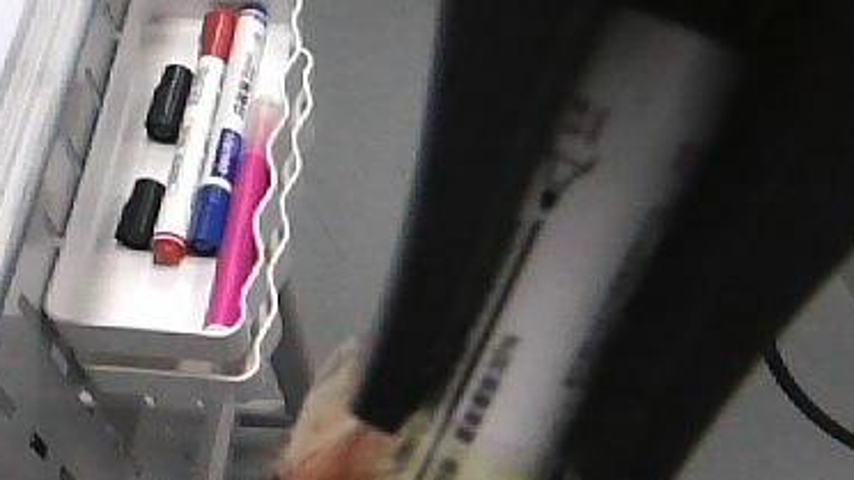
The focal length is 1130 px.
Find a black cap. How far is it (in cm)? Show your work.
Pixel: (141, 210)
Edges: (130, 245), (148, 179)
Span in the image = sqrt((148 - 130)^2 + (245 - 179)^2) = 68 px
Physical span ≈ 3.2 cm
Distance = focal length * physical span / span in the image = 1130 * 3.2 / 68 = 53.2 cm
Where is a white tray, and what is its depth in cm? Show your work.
Pixel: (132, 313)
Edges: (89, 164), (289, 193)
Span in the image = sqrt((289 - 89)^2 + (193 - 164)^2) = 202 px
Physical span ≈ 9.5 cm
Distance = focal length * physical span / span in the image = 1130 * 9.5 / 202 = 53.1 cm
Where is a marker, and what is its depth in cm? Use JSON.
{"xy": [219, 26], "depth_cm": 57.2}
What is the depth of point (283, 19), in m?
0.578
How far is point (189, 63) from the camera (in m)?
0.564
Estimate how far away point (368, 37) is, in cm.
148.0
